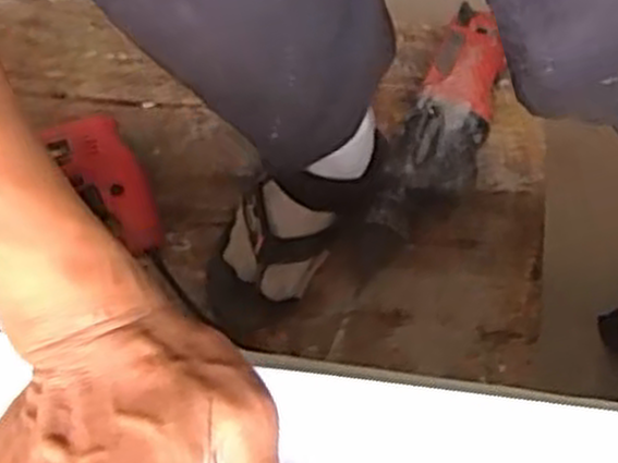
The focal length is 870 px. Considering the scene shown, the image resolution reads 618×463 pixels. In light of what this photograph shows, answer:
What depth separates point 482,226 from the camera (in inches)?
36.77

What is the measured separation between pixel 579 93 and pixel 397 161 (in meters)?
0.301

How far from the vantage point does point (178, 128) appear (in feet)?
3.429

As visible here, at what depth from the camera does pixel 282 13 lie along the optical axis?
2.122ft

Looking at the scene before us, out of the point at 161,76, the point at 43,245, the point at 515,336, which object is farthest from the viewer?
the point at 161,76

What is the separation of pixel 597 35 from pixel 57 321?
0.379m

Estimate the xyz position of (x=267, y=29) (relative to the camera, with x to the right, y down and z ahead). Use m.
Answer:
(-0.029, -0.154, 0.658)

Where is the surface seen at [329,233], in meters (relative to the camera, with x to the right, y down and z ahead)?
(0.027, -0.001, 0.928)

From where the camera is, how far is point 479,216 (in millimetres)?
938

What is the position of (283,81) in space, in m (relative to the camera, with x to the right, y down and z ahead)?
(-0.019, -0.132, 0.757)

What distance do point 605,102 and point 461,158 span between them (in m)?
0.272

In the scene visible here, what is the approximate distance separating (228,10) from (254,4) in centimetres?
2.0

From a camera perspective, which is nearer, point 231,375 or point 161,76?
point 231,375

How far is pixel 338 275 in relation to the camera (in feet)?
3.042

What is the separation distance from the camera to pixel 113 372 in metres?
0.344

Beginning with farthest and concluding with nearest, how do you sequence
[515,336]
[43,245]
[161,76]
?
[161,76], [515,336], [43,245]

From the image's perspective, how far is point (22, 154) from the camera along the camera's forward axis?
34.0 centimetres

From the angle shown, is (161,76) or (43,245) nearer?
(43,245)

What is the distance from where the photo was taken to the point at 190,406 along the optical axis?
13.00 inches

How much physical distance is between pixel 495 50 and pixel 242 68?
34.9 cm

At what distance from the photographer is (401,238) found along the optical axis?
0.930 m

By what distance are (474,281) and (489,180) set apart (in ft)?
0.376

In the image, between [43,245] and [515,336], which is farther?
[515,336]
